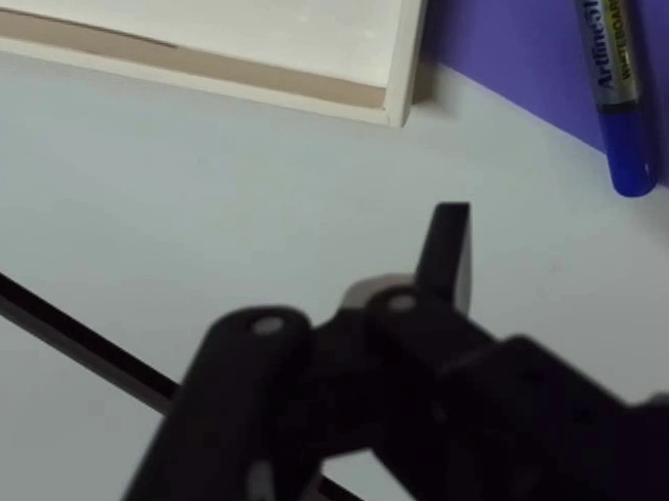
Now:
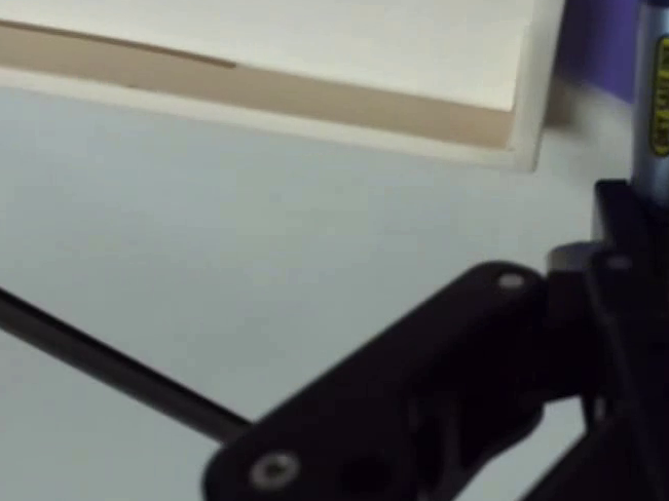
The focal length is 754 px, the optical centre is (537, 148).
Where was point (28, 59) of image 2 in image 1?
[11, 31]
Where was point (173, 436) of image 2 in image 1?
[95, 388]
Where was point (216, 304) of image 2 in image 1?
[144, 257]
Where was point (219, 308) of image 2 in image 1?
[147, 261]
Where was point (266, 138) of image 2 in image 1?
[196, 109]
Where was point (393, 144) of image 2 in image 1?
[293, 102]
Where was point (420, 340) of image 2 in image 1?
on the gripper
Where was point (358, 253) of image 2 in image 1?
[267, 210]
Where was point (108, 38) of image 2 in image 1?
[75, 23]
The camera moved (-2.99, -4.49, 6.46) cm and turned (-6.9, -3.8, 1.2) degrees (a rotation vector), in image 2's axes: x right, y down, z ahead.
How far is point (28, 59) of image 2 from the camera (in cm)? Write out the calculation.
Match in image 1: (11, 31)
Lens distortion: small
Corrected for the turn = (11, 31) rotated by (6.9, 3.8, -1.2) degrees = (67, -47)
Disparity in y = -47 − 59 = -106 px
Pixels from centre = -47 − 148 = -195 px
Depth = (focal length × move down − pixels from centre × move ahead) ÷ disparity = (754 × (-4.49) − (-195) × 6.46) ÷ (-106) = (-3385.46 − (-1259.7)) ÷ (-106) = -2125.76 ÷ (-106) = 20.1 cm
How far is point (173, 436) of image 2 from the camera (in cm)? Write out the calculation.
Match in image 1: (95, 388)
Lens distortion: small
Corrected for the turn = (95, 388) rotated by (6.9, 3.8, -1.2) degrees = (176, 293)
Disparity in y = 293 − 436 = -143 px
Pixels from centre = 293 − 148 = 145 px
Depth = (focal length × move down − pixels from centre × move ahead) ÷ disparity = (754 × (-4.49) − 145 × 6.46) ÷ (-143) = (-3385.46 − 936.7) ÷ (-143) = -4322.16 ÷ (-143) = 30.2 cm
